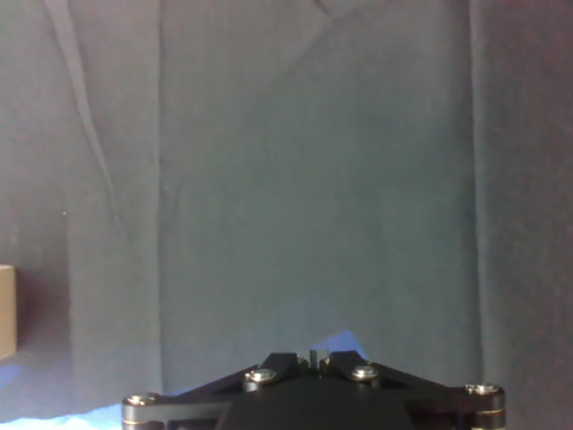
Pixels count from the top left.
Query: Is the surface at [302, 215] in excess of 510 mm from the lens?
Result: nope
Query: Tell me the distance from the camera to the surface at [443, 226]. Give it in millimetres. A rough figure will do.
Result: 340 mm
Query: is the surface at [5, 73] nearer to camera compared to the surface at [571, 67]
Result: nope
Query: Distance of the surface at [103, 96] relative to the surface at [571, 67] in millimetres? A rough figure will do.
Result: 306 mm
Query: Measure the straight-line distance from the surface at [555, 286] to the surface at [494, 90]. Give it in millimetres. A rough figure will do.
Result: 129 mm
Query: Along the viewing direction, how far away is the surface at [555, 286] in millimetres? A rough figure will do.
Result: 329 mm
